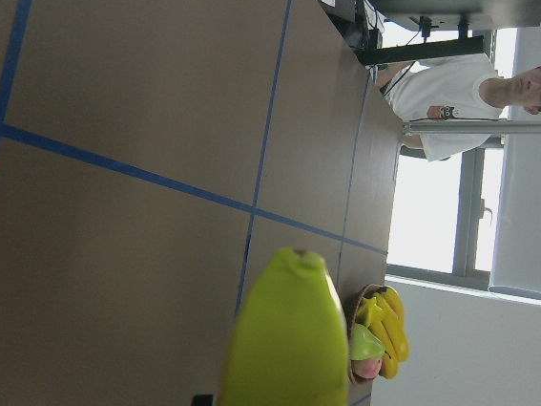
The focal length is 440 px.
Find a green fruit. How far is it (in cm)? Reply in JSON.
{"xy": [287, 352], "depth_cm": 12.3}
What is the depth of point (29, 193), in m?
0.36
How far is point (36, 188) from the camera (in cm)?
36.6
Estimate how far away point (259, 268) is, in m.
0.68
